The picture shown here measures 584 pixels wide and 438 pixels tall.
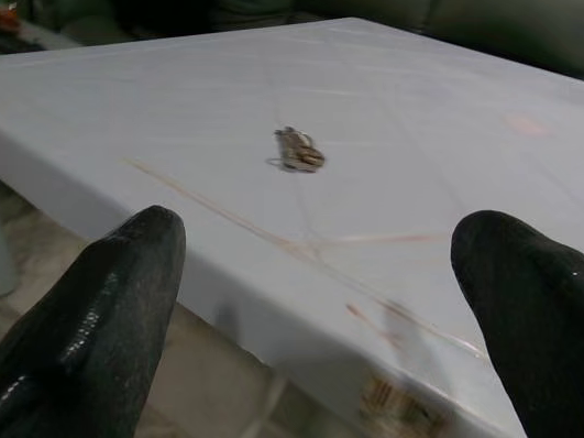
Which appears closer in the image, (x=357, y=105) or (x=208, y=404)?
(x=357, y=105)

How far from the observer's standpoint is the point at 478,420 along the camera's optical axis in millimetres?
162

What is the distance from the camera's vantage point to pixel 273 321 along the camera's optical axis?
19.5cm

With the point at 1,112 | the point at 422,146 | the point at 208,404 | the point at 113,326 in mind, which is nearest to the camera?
the point at 113,326

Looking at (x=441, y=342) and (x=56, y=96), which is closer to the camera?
(x=441, y=342)

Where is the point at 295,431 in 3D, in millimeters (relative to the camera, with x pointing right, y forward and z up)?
(7, 887, -418)

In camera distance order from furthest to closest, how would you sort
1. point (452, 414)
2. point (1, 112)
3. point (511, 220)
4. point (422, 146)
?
1. point (422, 146)
2. point (1, 112)
3. point (452, 414)
4. point (511, 220)

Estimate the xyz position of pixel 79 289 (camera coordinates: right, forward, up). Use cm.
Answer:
(-3.1, 6.5, -1.0)

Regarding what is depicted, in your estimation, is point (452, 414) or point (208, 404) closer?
point (452, 414)

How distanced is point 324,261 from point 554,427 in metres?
0.154

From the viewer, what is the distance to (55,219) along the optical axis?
262 mm

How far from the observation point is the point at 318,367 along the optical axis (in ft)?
0.619

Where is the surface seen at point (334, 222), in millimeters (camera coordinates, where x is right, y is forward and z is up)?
(24, 250, -2)

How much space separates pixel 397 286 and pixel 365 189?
0.289ft

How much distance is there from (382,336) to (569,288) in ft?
0.413

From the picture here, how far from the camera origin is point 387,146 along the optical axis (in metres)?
0.350

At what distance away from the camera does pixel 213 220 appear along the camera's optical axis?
0.233m

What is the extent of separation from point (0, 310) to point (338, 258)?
3.504 ft

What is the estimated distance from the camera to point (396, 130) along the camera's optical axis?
1.272 feet

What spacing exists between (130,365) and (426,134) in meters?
0.364

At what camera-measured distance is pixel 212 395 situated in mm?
926

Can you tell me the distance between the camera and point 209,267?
208 millimetres

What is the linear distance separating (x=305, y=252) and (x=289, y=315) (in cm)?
4.2
